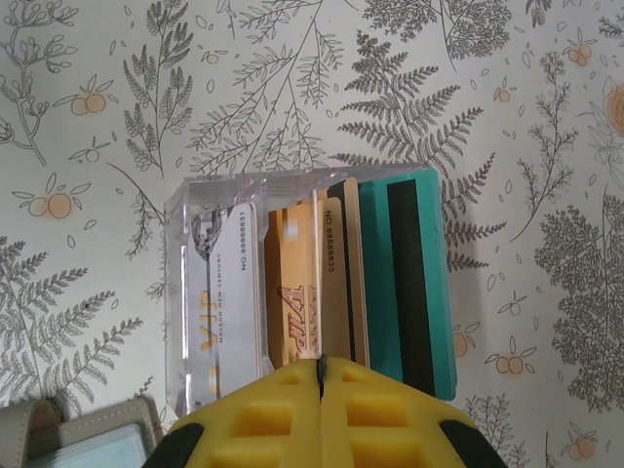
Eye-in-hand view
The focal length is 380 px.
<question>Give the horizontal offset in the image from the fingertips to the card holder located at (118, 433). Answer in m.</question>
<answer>left 0.093 m</answer>
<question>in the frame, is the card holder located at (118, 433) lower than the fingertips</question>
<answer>yes</answer>
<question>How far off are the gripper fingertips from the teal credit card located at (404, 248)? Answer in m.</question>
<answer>0.075 m</answer>
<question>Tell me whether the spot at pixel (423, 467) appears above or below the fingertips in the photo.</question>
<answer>below</answer>
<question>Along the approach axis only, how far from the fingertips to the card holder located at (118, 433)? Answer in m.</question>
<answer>0.051 m</answer>
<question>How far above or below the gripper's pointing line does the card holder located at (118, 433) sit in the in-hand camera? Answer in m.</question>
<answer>down 0.087 m</answer>
